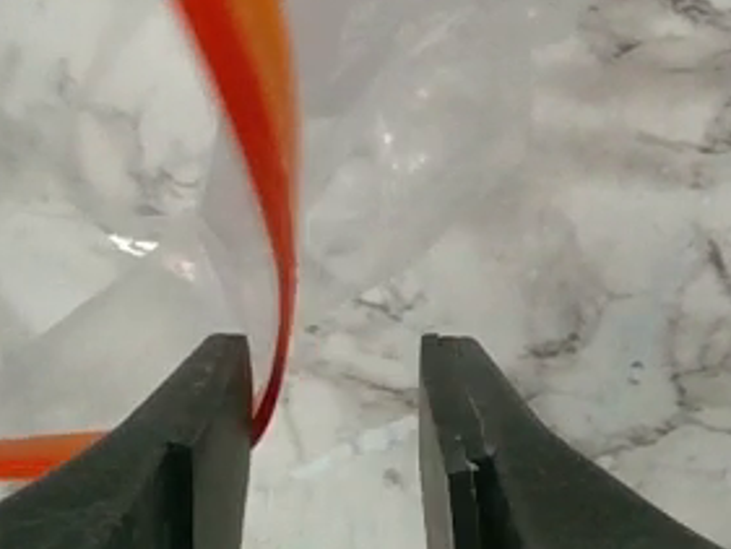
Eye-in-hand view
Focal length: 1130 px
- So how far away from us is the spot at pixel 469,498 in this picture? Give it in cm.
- Around 9.2 cm.
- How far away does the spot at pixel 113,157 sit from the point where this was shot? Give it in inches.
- Roughly 16.8 in from the viewpoint.
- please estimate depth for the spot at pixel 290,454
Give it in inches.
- I'd estimate 14.3 in.
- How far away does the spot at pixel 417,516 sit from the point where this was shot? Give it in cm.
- Depth: 33.2 cm.
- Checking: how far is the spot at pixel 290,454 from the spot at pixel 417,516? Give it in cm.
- My estimate is 5.1 cm.
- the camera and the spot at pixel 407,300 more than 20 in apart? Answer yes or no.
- no
